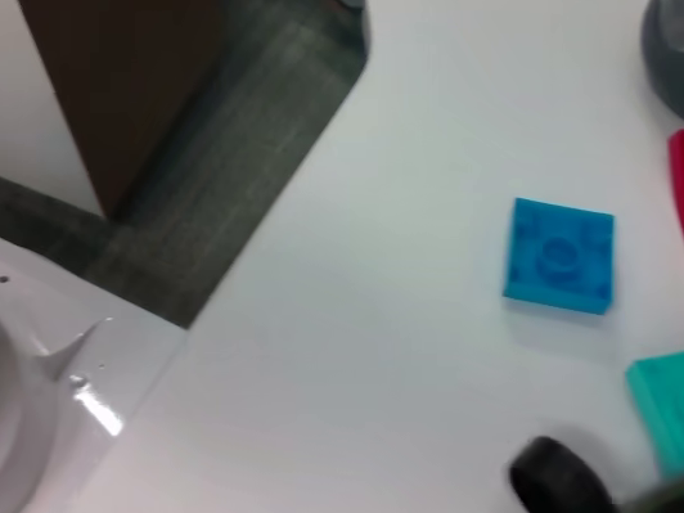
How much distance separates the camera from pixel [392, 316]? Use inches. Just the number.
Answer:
9.3
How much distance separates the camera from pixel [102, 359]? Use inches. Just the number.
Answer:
27.7
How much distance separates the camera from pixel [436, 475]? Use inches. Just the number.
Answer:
8.5
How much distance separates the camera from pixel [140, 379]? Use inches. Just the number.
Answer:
27.7
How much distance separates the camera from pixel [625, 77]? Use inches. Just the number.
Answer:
11.1
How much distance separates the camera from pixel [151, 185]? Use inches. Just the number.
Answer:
42.6
